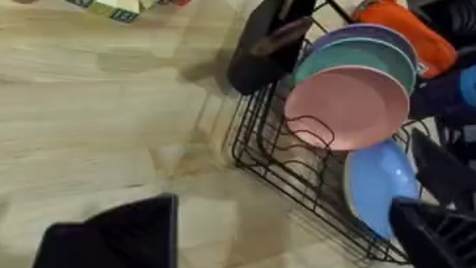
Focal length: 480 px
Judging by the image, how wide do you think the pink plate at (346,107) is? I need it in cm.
17.5 centimetres
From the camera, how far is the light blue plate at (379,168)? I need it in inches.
32.4 inches
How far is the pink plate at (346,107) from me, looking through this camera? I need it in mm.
726 millimetres
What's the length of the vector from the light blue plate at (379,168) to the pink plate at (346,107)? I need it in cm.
16.3 centimetres
